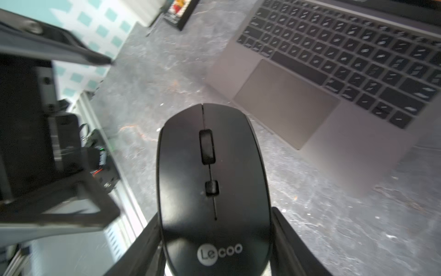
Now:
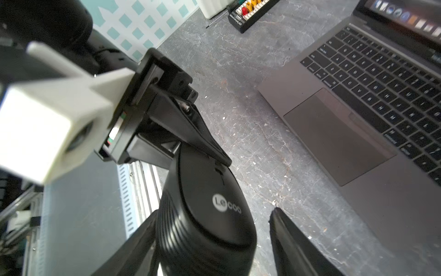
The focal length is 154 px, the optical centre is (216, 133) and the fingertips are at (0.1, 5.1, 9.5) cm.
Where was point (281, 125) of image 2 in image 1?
[235, 108]
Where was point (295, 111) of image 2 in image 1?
[244, 91]
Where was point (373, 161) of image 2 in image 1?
[321, 115]
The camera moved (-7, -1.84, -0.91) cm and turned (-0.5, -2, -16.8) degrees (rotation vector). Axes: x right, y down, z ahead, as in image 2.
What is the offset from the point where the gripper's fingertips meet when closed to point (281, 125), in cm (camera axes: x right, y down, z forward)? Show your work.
Same point in image 1: (235, 108)
Lens distortion: small
With the camera's turn undone = (235, 108) rotated by (0.5, 2, 16.8) degrees = (247, 114)
Shift in x = 247 − 281 = -34 px
Pixels from centre = 247 − 216 = 31 px
Depth = (focal length × move right − pixels from centre × move ahead) ÷ shift = (154 × (-7) − 31 × (-0.91)) ÷ (-34) = (-1078 − (-28.21)) ÷ (-34) = -1049.79 ÷ (-34) = 30.9 cm
Right of the camera = (x − centre x) × depth ÷ focal length = (281 − 216) × 30.9 ÷ 154 = 13.0 cm
Down from the camera = (y − centre y) × depth ÷ focal length = (125 − 133) × 30.9 ÷ 154 = -1.6 cm
From the fingertips = (right, down, depth) − fingertips = (13.0, -1.6, 30.9) − (0.1, 5.1, 9.5) = (12.9, -6.7, 21.4) cm
Between the fingers? no
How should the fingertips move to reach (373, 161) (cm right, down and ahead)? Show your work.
Same point in image 1: (321, 115)
Lens distortion: small
With the camera's turn undone = (321, 115) rotated by (0.5, 2, 16.8) degrees = (330, 146)
Shift in x = 330 − 373 = -43 px
Pixels from centre = 330 − 216 = 114 px
Depth = (focal length × move right − pixels from centre × move ahead) ÷ shift = (154 × (-7) − 114 × (-0.91)) ÷ (-43) = (-1078 − (-103.74)) ÷ (-43) = -974.26 ÷ (-43) = 22.7 cm
Right of the camera ≈ 23.1 cm
Down from the camera ≈ 3.8 cm
From the fingertips = (right, down, depth) − fingertips = (23.1, 3.8, 22.7) − (0.1, 5.1, 9.5) = (23.0, -1.3, 13.2) cm
Between the fingers? no
